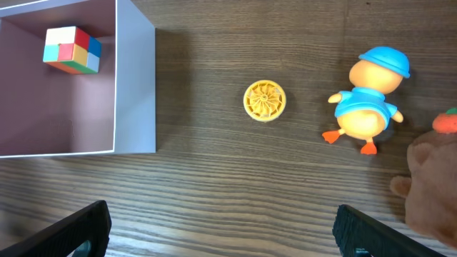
Is the yellow disc right of the gripper or left of it?
right

how far left right up down to get on the blue hat
Measure in centimetres. A rough figure will do. Write numbers in words.
seventeen centimetres right, four centimetres up

To grab the duck, do I steer left or right?
right

To grab the brown plush, do I steer left or right?
right

